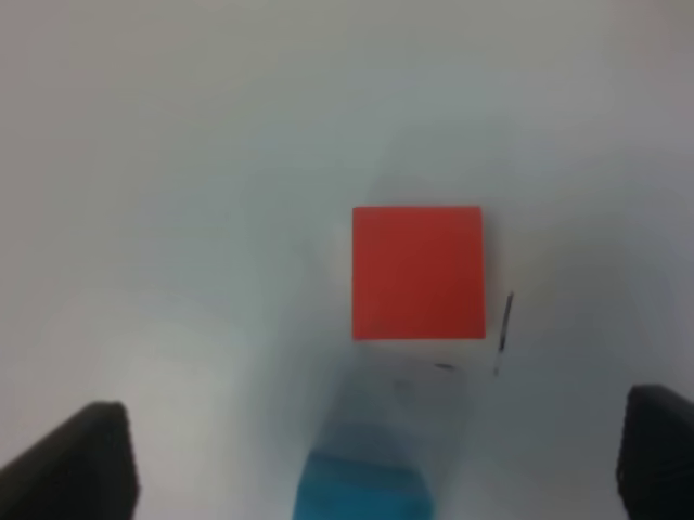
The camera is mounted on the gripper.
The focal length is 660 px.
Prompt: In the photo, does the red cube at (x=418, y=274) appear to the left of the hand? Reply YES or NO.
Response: NO

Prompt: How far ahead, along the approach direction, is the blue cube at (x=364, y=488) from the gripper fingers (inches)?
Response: 2.0 in

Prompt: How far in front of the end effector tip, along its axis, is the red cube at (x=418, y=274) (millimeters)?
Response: 78 mm

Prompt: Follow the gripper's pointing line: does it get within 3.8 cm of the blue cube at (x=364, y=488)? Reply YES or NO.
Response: NO

